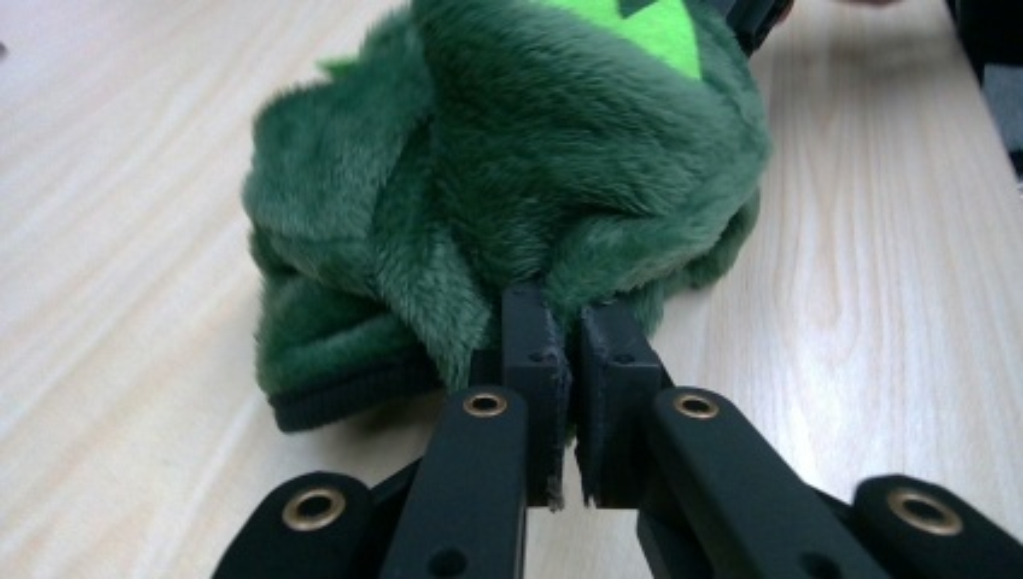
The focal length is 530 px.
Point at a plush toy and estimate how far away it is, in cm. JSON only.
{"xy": [527, 143], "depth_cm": 9.5}
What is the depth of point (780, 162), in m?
0.21
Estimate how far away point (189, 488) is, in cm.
13.7
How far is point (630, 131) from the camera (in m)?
0.09
